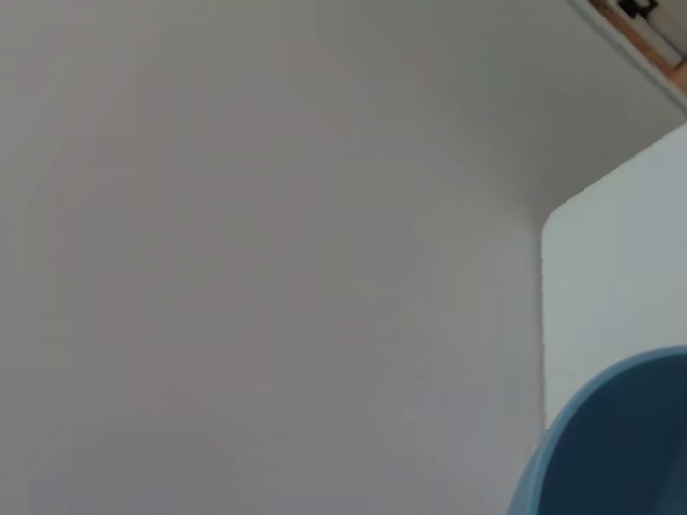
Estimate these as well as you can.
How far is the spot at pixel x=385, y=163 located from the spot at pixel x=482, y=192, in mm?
125

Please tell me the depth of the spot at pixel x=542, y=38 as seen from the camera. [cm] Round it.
93

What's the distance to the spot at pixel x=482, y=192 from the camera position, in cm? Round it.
64

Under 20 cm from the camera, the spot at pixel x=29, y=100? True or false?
False

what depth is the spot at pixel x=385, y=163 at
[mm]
566

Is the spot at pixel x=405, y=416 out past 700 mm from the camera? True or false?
False

